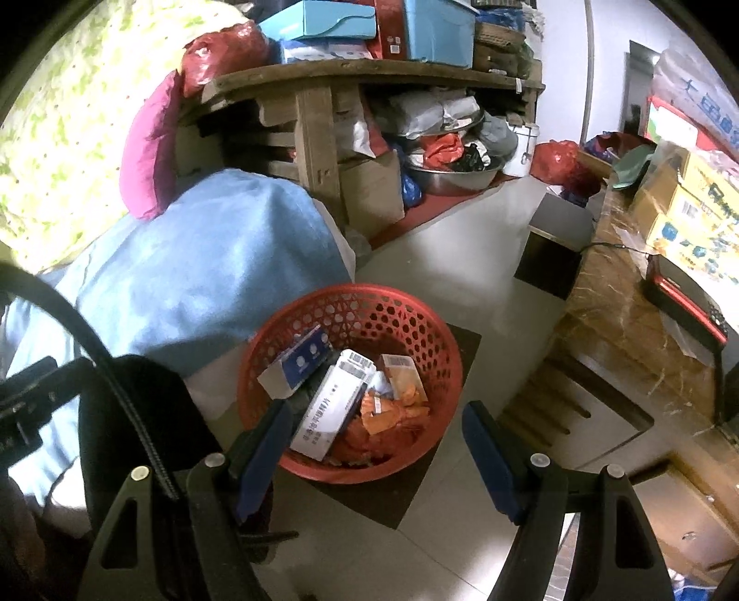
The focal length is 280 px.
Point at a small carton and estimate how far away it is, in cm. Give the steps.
Location: (293, 366)
Edge pixels: (284, 351), (310, 375)
Size in the image = √((310 - 284)² + (375 - 351)²) = 35 px
True size ≈ 4.0 cm
Depth = focal length × true size / size in the image = 280 × 4.0 / 35 = 32.0 cm
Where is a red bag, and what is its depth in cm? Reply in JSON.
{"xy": [442, 151], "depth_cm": 101.1}
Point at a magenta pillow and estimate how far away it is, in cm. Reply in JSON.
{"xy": [152, 193], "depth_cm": 44.7}
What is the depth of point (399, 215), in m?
1.08
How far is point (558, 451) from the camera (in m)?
0.33
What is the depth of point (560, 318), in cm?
19.0
